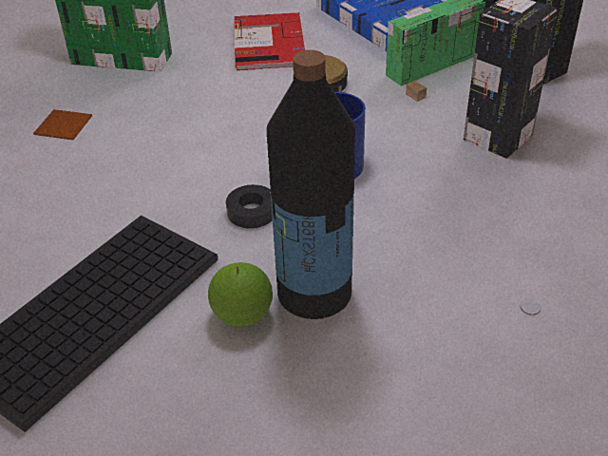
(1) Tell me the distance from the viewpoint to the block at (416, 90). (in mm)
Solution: 1225
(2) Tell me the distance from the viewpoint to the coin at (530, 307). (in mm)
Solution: 911
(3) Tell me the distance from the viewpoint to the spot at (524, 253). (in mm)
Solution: 980
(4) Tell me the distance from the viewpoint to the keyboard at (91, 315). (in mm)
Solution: 902
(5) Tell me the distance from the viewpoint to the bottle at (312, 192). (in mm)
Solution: 784
